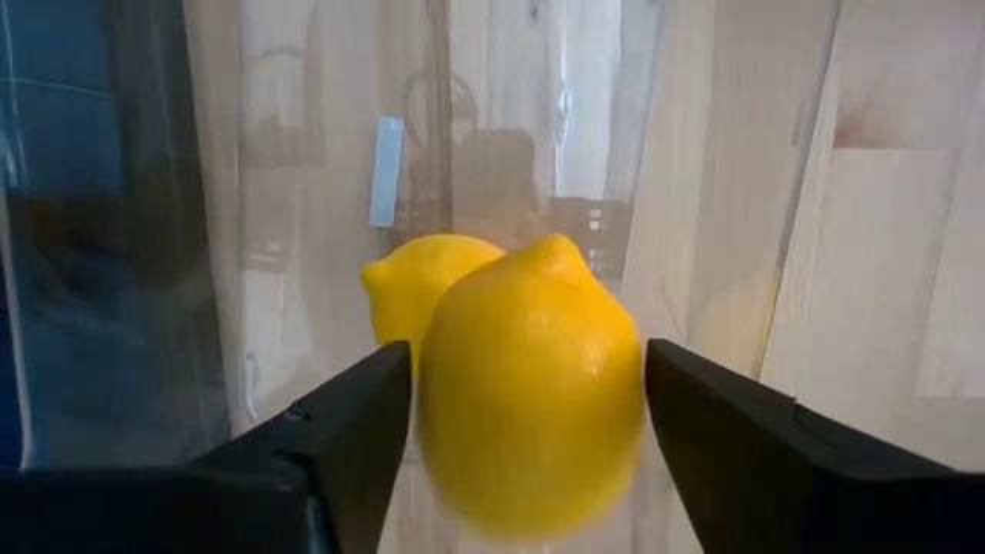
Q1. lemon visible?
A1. Yes.

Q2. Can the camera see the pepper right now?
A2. No.

